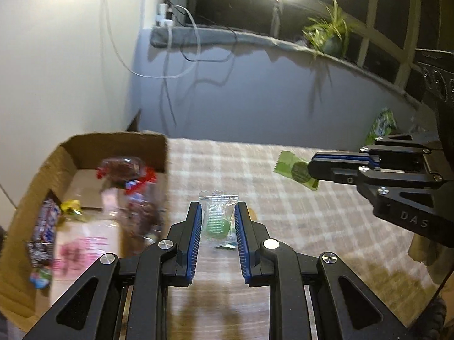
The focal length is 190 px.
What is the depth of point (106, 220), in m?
0.156
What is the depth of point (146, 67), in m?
0.616
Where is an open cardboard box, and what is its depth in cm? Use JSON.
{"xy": [74, 150], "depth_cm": 23.2}
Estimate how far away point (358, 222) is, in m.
0.236
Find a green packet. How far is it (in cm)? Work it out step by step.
Pixel: (294, 169)
Edges: (294, 180), (304, 159)
Span in pixels = √((304 − 294)² + (180 − 159)²) = 23 px
Actual span ≈ 2.0 cm
Depth = focal length × actual span ÷ span in pixels = 190 × 2.0 ÷ 23 = 16.5 cm
